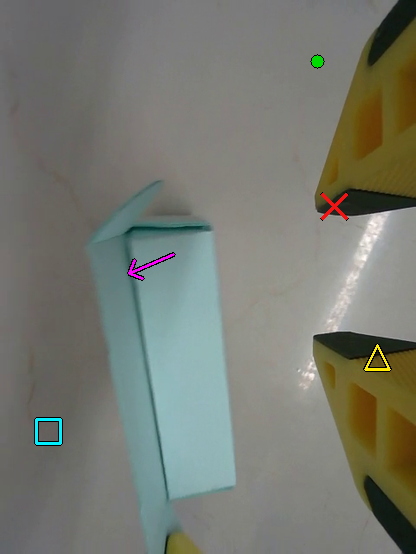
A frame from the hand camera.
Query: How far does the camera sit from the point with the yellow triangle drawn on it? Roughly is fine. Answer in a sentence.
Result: The estimated depth of the point with the yellow triangle drawn on it from the camera is 7 centimetres.
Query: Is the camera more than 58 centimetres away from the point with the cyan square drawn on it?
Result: nope
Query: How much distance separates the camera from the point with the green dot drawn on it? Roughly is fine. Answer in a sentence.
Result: The distance between the camera and the point with the green dot drawn on it comes out to 24 centimetres.
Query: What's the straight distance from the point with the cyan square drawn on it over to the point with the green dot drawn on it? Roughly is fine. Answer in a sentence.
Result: Straight-line distance, the point with the cyan square drawn on it to the point with the green dot drawn on it: 38 centimetres.
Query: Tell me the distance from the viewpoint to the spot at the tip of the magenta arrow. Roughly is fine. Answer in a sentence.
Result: Along the camera's viewing axis, the spot at the tip of the magenta arrow is 15 centimetres out.
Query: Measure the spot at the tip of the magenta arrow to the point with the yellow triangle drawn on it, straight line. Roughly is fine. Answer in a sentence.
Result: Measured in 3D, the distance from the spot at the tip of the magenta arrow to the point with the yellow triangle drawn on it is 11 centimetres.
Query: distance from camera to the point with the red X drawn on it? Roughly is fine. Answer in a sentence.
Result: By my estimate, the point with the red X drawn on it is 8 centimetres from the camera.
